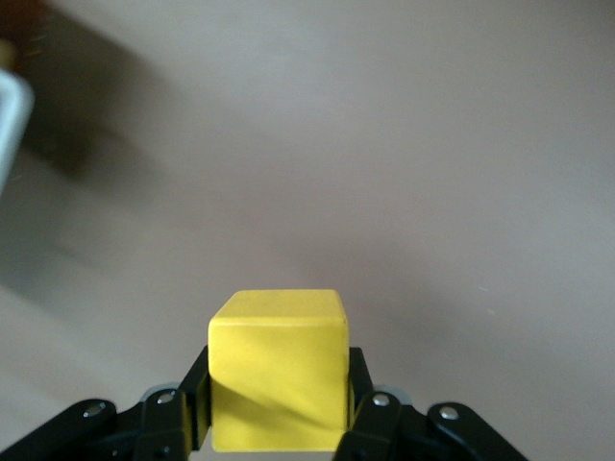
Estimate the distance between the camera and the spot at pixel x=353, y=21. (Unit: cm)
Its depth is about 38 centimeters.
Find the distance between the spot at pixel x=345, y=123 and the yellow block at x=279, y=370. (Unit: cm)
Approximately 33 centimeters.
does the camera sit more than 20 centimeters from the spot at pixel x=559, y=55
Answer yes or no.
Yes
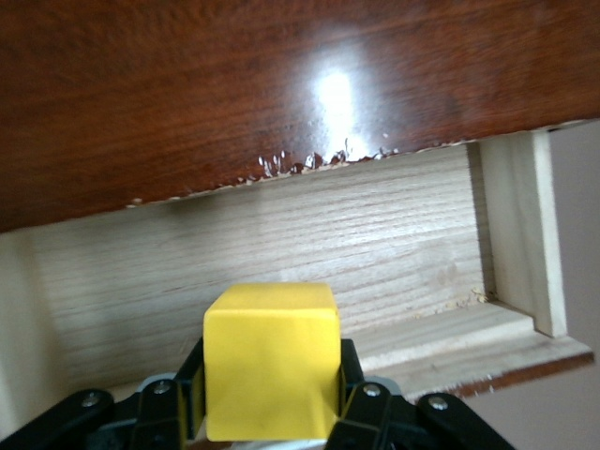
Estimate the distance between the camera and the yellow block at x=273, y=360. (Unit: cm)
Its depth is about 13 centimeters.
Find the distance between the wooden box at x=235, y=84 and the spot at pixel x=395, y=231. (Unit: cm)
Approximately 15 centimeters.
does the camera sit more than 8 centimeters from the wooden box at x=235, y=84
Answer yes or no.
Yes
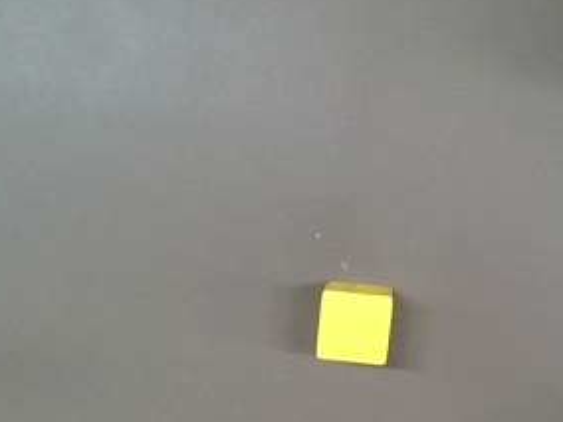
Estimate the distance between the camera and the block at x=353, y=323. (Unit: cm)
Its depth is about 53 centimeters.
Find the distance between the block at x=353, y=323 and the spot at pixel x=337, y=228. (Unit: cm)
Approximately 8 centimeters.
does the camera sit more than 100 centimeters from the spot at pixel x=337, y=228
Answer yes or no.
No
